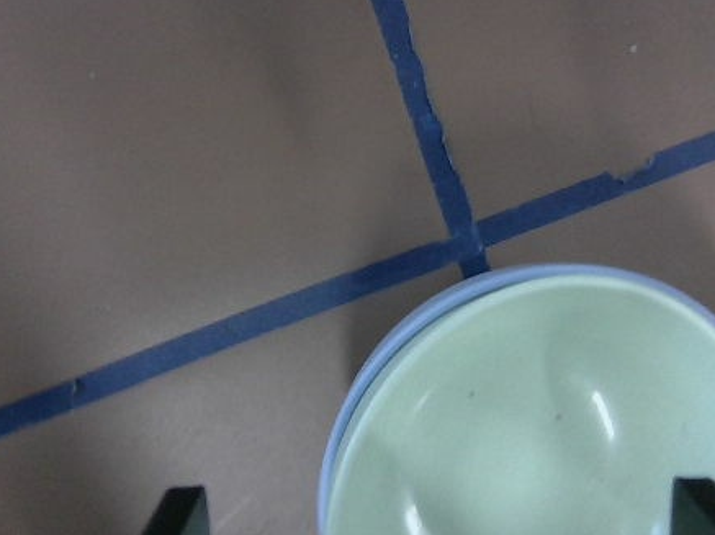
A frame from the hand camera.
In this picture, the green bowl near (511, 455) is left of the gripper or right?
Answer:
Right
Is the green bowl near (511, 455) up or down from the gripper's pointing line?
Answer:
Down
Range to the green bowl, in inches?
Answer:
10.5 inches
